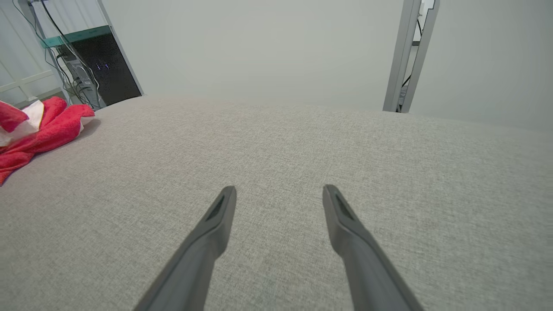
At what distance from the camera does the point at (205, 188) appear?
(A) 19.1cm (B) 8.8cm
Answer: A
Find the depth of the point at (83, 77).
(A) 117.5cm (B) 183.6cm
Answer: A
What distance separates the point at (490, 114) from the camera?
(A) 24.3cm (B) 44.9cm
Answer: B
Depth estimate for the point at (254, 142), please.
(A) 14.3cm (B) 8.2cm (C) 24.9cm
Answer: C
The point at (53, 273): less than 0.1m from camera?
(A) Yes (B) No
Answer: B
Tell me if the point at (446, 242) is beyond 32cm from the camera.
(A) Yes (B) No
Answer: B
